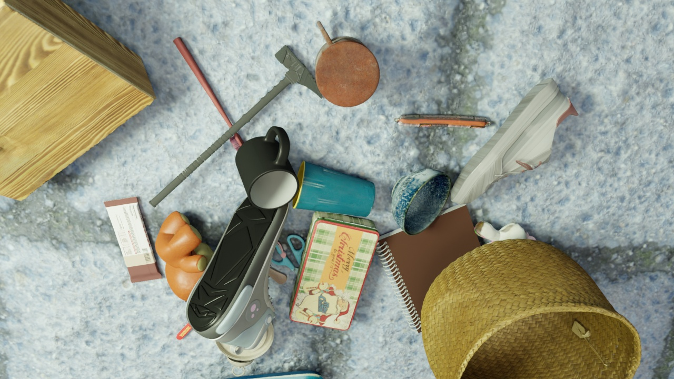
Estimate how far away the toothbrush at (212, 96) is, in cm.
74.3
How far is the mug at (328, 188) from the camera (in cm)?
77.7
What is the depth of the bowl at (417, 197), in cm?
78.1
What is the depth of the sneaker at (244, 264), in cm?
79.0
